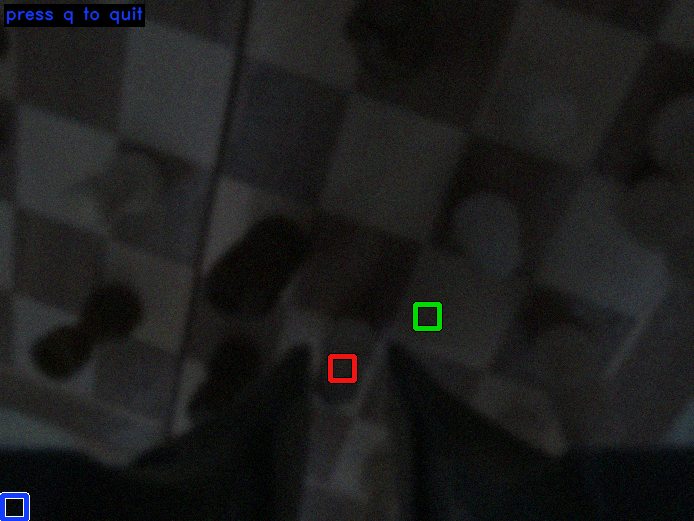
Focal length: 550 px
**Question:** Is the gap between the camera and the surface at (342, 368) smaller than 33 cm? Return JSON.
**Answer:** {"estimate": true}

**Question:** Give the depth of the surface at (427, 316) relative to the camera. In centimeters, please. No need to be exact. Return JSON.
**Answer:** {"estimate_cm": 15}

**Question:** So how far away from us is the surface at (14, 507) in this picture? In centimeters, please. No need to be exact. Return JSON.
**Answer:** {"estimate_cm": 3}

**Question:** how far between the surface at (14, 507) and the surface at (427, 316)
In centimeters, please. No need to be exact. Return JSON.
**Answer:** {"estimate_cm": 13}

